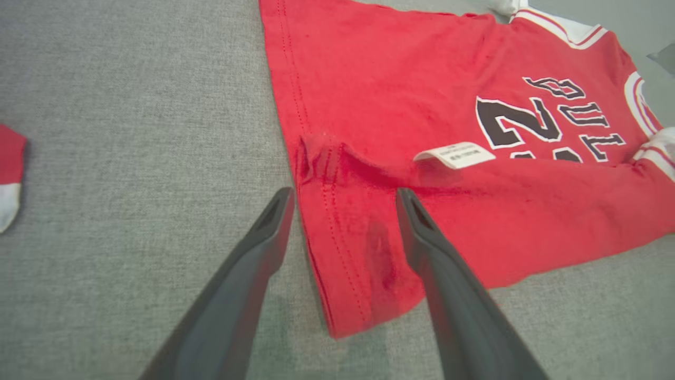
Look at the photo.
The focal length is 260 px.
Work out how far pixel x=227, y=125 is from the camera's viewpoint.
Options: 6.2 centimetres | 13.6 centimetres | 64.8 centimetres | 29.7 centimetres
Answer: 13.6 centimetres
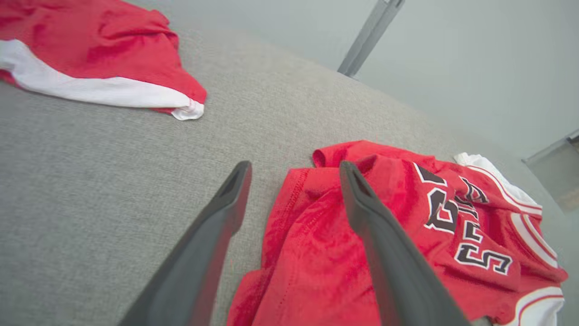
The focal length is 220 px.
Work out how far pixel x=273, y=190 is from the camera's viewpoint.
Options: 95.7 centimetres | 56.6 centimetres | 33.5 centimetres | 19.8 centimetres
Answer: 19.8 centimetres
